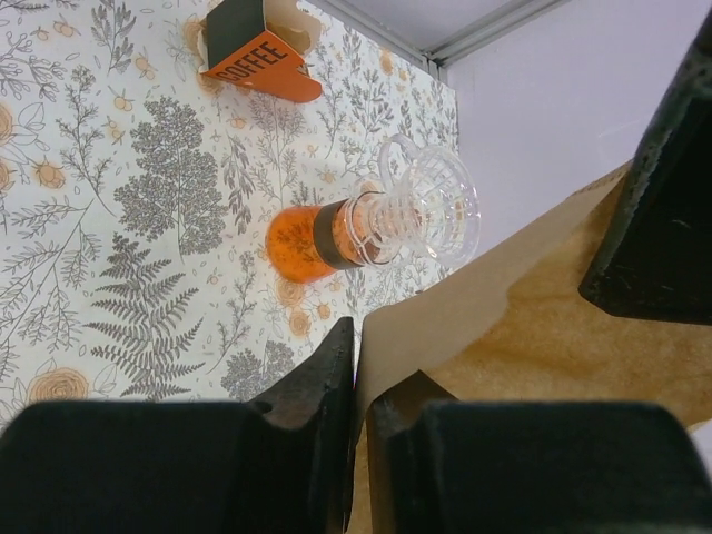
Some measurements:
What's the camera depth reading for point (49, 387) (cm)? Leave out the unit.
33.6
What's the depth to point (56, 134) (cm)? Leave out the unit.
35.5
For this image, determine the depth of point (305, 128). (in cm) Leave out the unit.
54.1
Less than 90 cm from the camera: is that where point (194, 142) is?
yes
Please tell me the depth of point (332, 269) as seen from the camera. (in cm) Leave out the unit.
45.9
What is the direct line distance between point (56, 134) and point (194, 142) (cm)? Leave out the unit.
11.8
